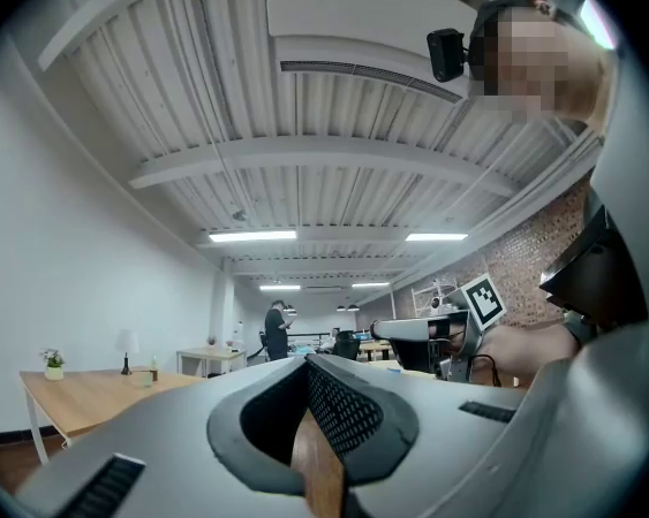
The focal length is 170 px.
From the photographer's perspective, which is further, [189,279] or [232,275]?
[232,275]

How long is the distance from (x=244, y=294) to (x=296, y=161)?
4433 millimetres

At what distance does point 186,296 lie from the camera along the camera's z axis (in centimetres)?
252.0

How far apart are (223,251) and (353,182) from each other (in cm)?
325.2

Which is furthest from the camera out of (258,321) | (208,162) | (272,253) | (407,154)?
(258,321)

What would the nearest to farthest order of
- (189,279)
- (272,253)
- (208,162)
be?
(208,162)
(189,279)
(272,253)

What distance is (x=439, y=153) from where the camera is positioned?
1.643 meters

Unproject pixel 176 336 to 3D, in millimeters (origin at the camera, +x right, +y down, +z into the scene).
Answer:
(-2406, 1282, 2130)

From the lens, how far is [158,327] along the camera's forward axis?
1762mm

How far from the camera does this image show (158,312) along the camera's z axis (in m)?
1.811

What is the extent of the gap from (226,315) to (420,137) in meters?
4.780

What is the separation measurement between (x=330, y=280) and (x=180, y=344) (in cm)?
373.4

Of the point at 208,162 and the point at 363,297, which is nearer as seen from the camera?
the point at 208,162

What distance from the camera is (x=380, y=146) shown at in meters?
1.526

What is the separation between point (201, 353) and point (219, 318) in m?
1.405

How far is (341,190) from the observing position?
7.544 feet

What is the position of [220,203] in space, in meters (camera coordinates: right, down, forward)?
(-1.516, -0.844, 2.253)

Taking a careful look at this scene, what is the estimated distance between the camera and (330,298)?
501.9 centimetres

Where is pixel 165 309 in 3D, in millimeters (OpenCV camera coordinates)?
(-2393, 754, 1961)

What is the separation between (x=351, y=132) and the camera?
60.10 inches

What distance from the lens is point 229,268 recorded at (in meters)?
4.046

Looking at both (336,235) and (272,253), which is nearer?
(336,235)

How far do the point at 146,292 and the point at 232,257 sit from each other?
8.108 ft
